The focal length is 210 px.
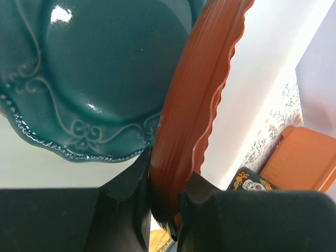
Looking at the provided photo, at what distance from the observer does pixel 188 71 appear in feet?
0.233

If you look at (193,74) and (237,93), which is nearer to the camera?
(193,74)

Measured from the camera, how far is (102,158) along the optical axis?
0.186 meters

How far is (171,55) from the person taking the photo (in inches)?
7.52

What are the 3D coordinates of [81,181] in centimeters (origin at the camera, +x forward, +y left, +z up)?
(18.4, 7.3, -4.8)

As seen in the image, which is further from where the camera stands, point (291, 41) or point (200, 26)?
point (291, 41)

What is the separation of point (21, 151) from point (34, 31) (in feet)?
0.293

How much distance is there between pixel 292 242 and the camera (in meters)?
0.029

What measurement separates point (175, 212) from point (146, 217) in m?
0.014

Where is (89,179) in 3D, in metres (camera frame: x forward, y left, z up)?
(0.189, 0.068, -0.047)

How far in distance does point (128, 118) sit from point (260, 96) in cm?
13.9

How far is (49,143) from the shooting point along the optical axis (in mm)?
149

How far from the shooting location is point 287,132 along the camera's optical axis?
0.663 metres

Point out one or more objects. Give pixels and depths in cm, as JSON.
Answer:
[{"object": "teal plate", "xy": [100, 68], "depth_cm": 15.8}, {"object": "red plate", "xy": [194, 100], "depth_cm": 7.0}]

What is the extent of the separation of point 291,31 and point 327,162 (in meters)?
0.513

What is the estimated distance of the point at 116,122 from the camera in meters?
0.188

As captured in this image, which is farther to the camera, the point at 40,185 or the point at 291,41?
the point at 291,41

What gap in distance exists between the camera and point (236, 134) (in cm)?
22.8
